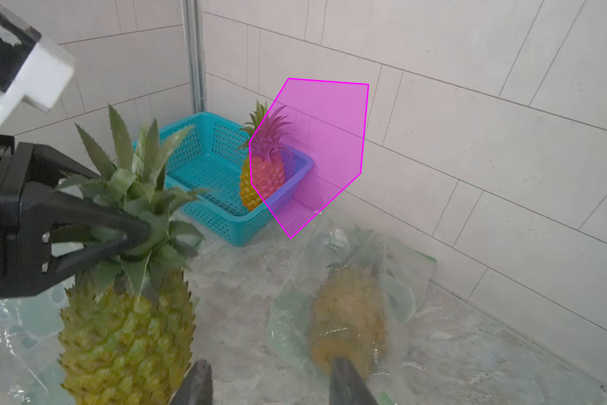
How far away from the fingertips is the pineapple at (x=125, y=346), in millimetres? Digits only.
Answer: 204
